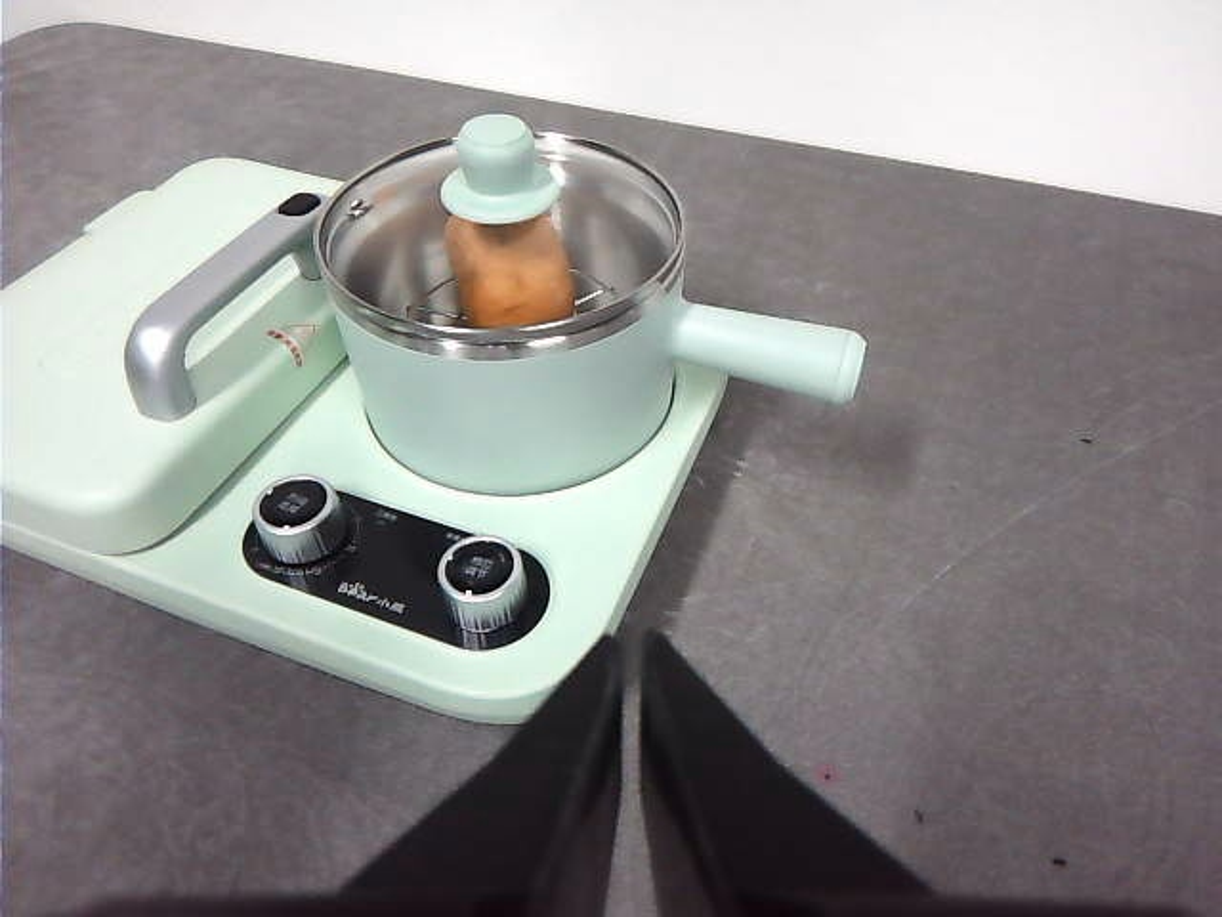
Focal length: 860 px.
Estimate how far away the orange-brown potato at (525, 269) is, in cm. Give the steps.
True size: about 4.9 cm
Opposite edges: (455, 271), (568, 269)
Apparent size = sqrt((568 - 455)^2 + (271 - 269)^2) = 113 px
Distance from the camera = focal length * true size / apparent size = 860 * 4.9 / 113 = 37.3 cm
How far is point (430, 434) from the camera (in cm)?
36.4
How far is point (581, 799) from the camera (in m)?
0.08
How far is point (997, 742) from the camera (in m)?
0.36
